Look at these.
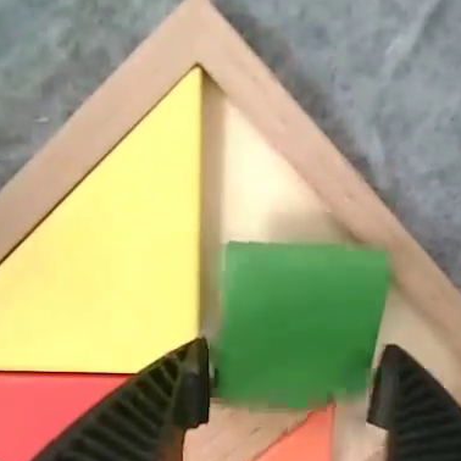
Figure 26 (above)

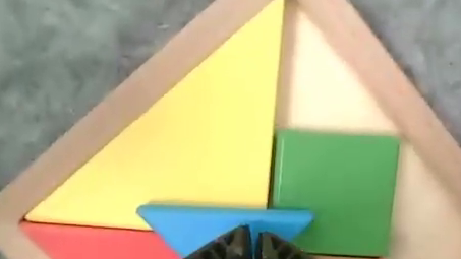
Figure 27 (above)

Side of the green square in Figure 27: right.
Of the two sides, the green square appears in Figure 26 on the right.
